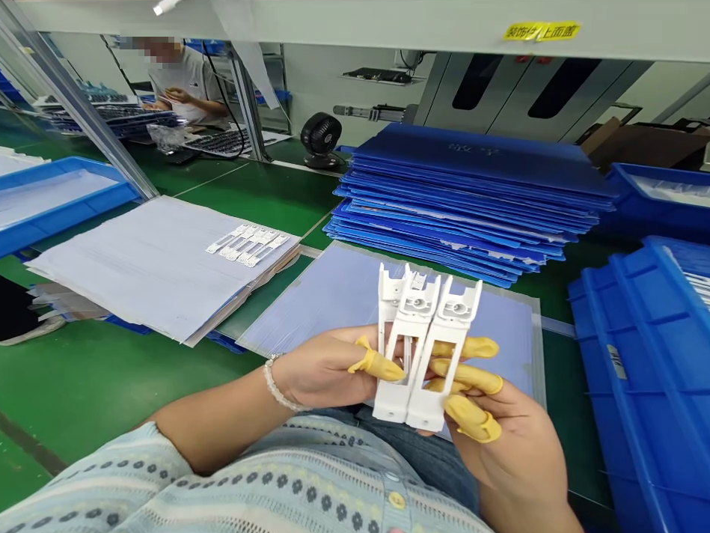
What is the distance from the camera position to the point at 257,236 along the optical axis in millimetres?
557

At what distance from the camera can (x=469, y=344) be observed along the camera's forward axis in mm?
178

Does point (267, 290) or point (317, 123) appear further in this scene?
point (317, 123)

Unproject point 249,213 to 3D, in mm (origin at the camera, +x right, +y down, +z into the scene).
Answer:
(-571, -381, 1191)

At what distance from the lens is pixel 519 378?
17.52 inches

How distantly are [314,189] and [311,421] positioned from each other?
1133 mm

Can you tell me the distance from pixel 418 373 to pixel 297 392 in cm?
9.6

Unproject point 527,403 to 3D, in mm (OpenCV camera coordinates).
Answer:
(120, 128, 181)

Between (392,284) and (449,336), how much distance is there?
6.2cm

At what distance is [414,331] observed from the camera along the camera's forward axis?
17.9 centimetres

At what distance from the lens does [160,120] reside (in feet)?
3.296

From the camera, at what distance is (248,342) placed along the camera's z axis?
415 millimetres

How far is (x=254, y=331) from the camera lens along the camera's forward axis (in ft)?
1.416

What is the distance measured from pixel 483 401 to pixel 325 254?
1.554 ft

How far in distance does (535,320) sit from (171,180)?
158.4cm

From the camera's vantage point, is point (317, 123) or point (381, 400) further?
point (317, 123)

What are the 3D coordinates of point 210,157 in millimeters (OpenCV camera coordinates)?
(-689, -685, 1032)

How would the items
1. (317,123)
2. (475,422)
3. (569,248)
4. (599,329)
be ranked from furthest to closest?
(569,248) > (317,123) > (599,329) > (475,422)

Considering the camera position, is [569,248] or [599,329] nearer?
[599,329]

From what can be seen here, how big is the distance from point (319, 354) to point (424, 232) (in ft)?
1.655

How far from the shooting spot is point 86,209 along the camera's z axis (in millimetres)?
590

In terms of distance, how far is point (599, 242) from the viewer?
0.926 metres

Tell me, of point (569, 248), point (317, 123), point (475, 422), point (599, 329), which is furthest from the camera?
point (569, 248)
